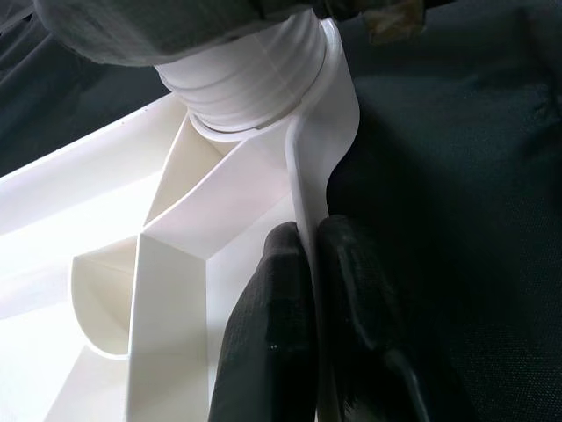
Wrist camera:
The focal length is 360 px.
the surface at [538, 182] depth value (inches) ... 4.1
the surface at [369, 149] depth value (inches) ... 5.2
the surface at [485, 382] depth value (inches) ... 3.5
